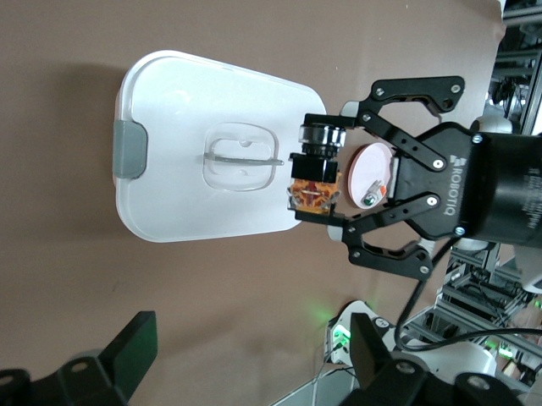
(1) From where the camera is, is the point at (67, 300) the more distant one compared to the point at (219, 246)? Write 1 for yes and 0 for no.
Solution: 0
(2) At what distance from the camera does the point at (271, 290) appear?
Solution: 79.6 cm
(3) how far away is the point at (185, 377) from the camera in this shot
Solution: 70.7 cm
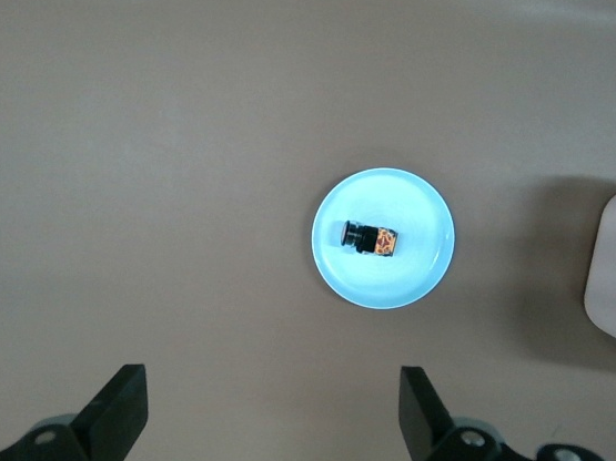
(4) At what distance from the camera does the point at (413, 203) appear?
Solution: 56.7 cm
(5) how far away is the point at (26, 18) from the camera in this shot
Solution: 55.6 cm
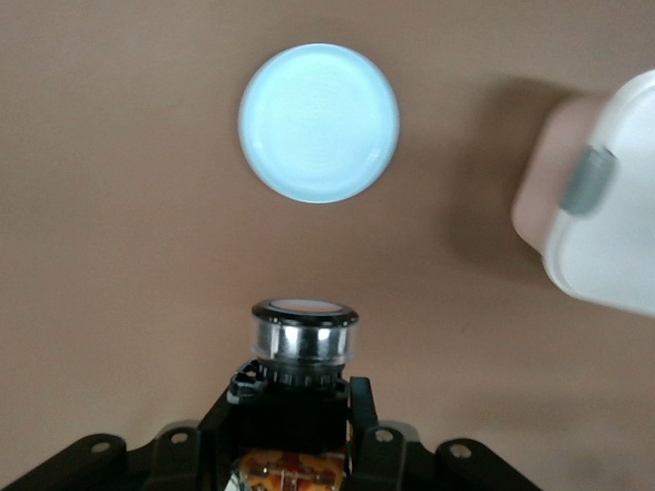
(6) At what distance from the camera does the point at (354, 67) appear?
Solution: 50.4 cm
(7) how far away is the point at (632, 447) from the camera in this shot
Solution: 76.6 cm
